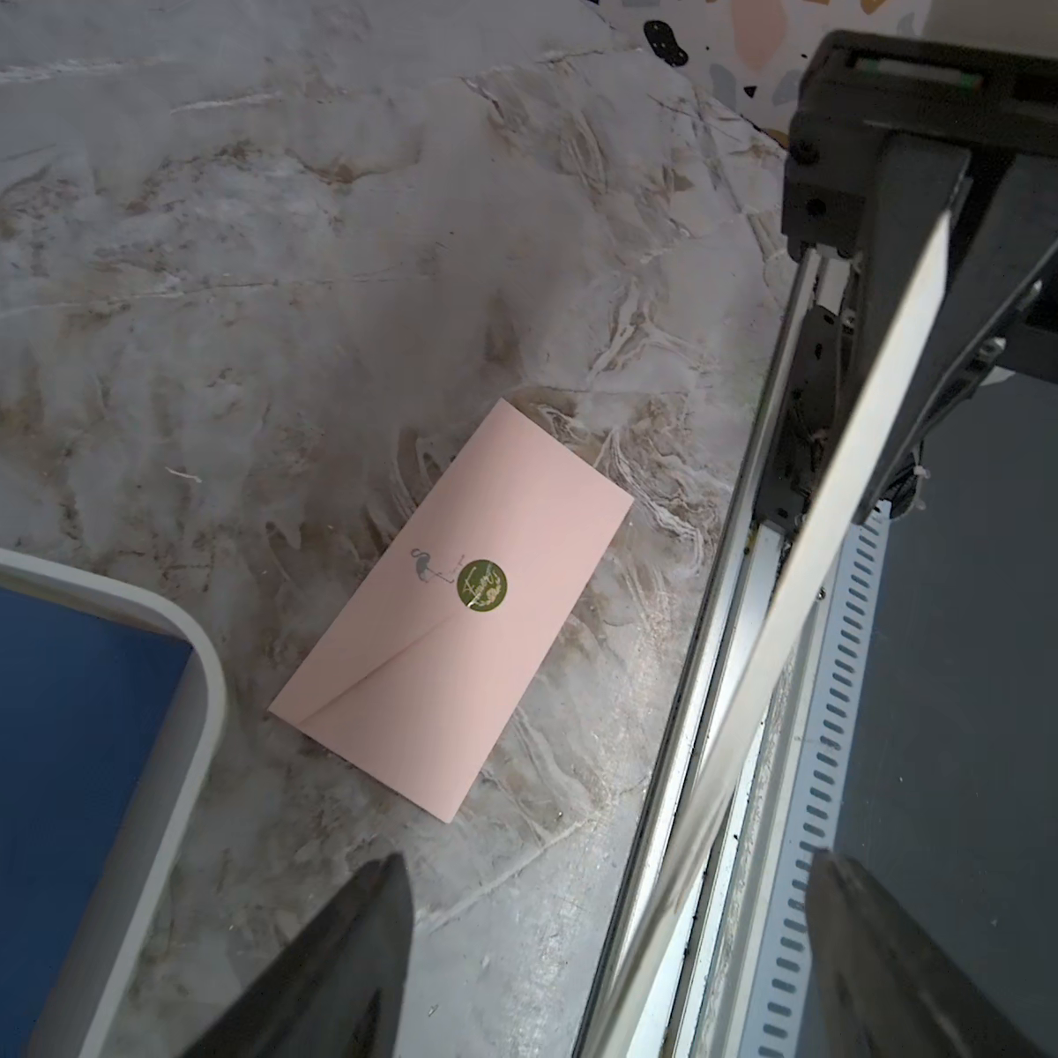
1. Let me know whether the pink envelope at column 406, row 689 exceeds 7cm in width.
Yes.
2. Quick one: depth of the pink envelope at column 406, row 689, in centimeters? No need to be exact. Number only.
33
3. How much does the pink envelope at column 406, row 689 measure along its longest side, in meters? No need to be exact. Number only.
0.22
